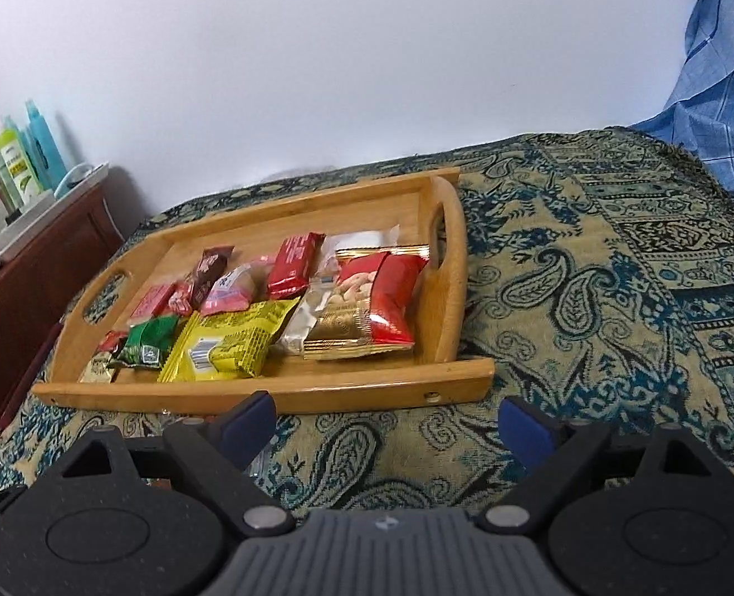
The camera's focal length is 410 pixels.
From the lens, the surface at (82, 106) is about 58 cm away.
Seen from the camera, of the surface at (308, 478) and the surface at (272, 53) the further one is the surface at (272, 53).
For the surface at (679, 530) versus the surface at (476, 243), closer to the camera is the surface at (679, 530).
